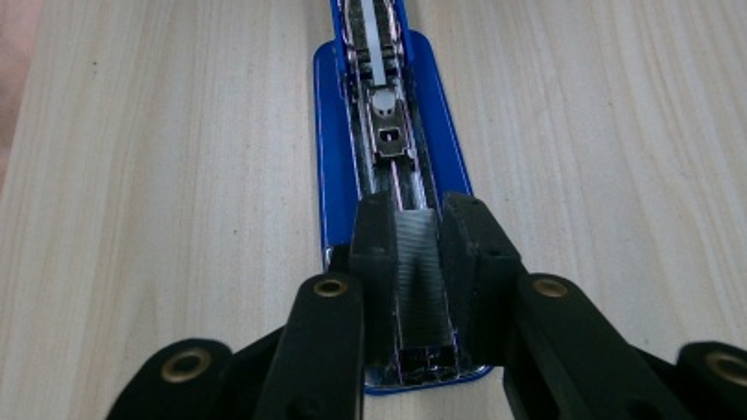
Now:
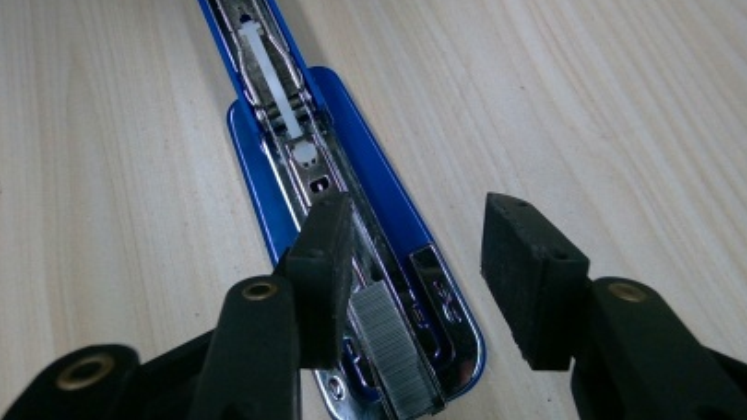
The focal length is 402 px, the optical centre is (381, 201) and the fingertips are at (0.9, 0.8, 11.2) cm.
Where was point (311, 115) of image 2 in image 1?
[398, 69]
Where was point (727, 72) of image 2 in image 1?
out of view
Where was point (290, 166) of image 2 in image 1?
[365, 111]
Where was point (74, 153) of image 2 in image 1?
[167, 55]
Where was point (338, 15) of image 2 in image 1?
out of view
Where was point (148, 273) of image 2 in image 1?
[202, 181]
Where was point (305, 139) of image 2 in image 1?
[387, 88]
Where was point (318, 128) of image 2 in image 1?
[401, 83]
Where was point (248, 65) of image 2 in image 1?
[351, 8]
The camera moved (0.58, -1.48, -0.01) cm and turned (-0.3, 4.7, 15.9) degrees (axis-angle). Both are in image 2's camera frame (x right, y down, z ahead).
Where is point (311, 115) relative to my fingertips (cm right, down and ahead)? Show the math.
In image 1: (398, 69)
Lens distortion: small
Without the rotation = (398, 69) rotated by (0.3, -4.7, -15.9) degrees = (328, 71)
Shift in y = 71 - 115 = -44 px
Pixels from centre = 71 - 201 = -130 px
Depth = (focal length × move down - pixels from centre × move ahead) / shift = (402 × (-1.48) - (-130) × (-0.01)) / (-44) = (-594.96 - 1.3) / (-44) = -596.26 / (-44) = 13.6 cm
Right of the camera = (x - centre x) × depth / focal length = (311 - 381) × 13.6 / 402 = -2.4 cm
Down from the camera = (y - centre y) × depth / focal length = (115 - 201) × 13.6 / 402 = -2.9 cm
Offset = (right, down, depth) - fingertips = (-2.4, -2.9, 13.6) - (0.9, 0.8, 11.2) = (-3.3, -3.7, 2.4) cm
Between the fingers? no
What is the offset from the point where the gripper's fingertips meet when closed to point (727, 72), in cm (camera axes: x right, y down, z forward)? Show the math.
In image 1: out of view, so can't triangulate
Estimated depth ≈ 16.7 cm
Right of the camera = (x - centre x) × depth / focal length = (727 - 381) × 16.7 / 402 = 14.4 cm
Down from the camera = (y - centre y) × depth / focal length = (72 - 201) × 16.7 / 402 = -5.4 cm
Offset = (right, down, depth) - fingertips = (14.4, -5.4, 16.7) - (0.9, 0.8, 11.2) = (13.5, -6.2, 5.5) cm
Between the fingers? no
